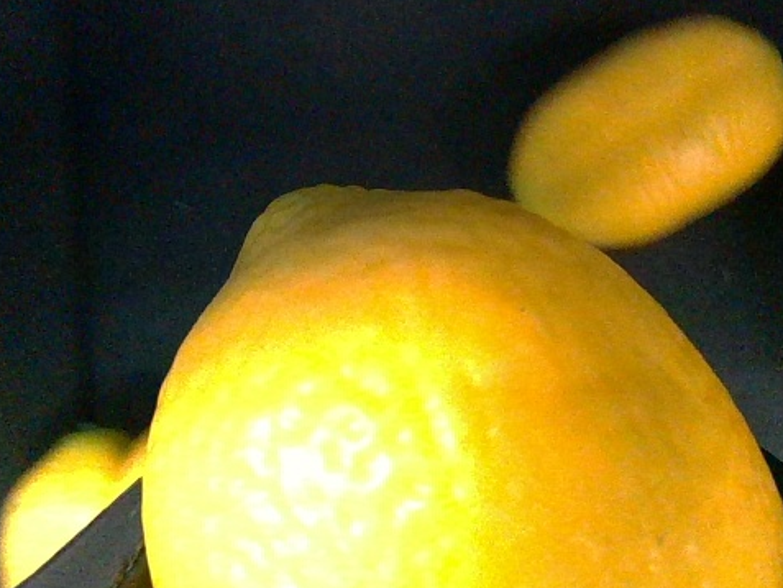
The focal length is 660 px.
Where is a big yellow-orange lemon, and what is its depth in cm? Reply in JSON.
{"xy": [445, 455], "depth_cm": 5.6}
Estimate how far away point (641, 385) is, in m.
0.062
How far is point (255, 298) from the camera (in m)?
0.064
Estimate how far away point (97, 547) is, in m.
0.068
